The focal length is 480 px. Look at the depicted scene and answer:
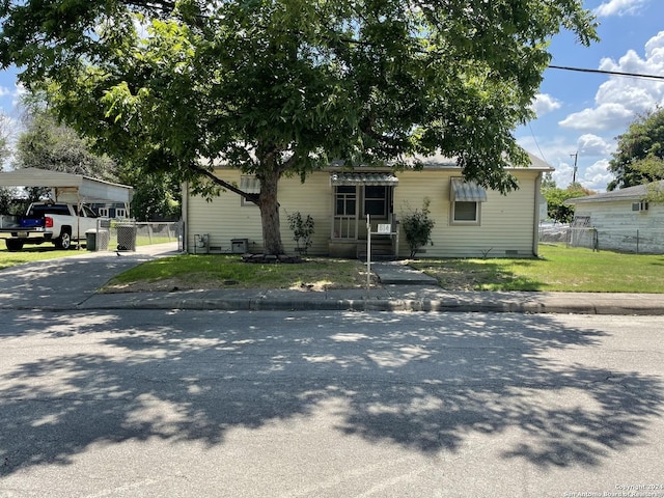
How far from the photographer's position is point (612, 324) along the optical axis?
7863 millimetres

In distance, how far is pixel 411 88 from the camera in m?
11.0

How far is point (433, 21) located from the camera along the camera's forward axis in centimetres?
930

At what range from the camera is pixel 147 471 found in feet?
9.73

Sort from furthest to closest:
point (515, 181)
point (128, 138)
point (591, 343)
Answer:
point (515, 181), point (128, 138), point (591, 343)

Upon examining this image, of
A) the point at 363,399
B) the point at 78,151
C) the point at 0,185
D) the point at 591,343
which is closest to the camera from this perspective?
the point at 363,399

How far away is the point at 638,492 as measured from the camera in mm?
2797

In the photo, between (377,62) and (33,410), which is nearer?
(33,410)

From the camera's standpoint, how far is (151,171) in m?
13.0

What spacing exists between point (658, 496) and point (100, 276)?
11.9m

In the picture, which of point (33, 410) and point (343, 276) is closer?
point (33, 410)

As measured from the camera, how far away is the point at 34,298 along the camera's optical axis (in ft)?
31.4

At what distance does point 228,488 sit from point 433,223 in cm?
1503

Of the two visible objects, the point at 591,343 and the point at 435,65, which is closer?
the point at 591,343

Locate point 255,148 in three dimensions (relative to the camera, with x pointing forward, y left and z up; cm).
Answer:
(1166, 187, 246)

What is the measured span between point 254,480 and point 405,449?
1050 millimetres

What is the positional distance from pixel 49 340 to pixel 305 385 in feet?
13.0

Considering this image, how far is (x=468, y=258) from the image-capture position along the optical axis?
16969 millimetres

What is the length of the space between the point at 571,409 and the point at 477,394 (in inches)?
30.1

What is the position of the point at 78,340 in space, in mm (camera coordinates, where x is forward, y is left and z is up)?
(6363, 3397, -1230)

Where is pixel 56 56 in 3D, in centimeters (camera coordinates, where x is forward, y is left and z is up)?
(908, 526, 368)

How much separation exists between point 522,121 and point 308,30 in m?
7.68

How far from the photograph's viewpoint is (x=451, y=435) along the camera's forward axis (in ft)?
11.5
